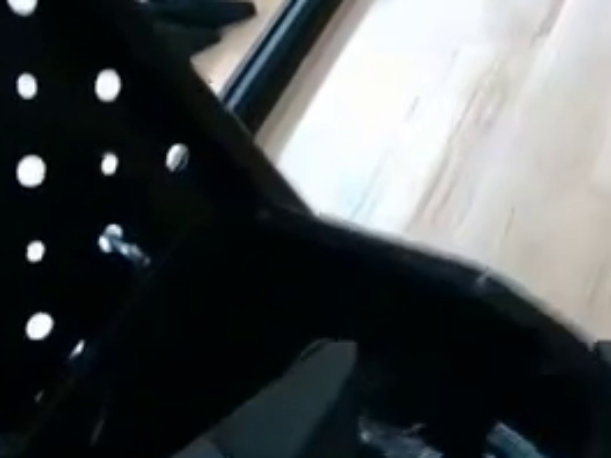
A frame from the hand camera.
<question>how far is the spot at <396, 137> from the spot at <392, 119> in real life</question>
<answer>Around 0.6 inches</answer>
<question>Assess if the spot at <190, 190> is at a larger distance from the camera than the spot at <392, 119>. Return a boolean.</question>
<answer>False</answer>
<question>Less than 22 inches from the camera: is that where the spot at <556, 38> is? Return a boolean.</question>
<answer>True</answer>
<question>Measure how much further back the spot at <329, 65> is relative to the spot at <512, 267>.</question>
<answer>Around 5.9 inches</answer>
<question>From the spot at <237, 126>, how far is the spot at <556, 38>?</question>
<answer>Around 7.4 inches</answer>
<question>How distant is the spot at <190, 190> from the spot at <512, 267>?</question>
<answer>Around 4.8 inches</answer>
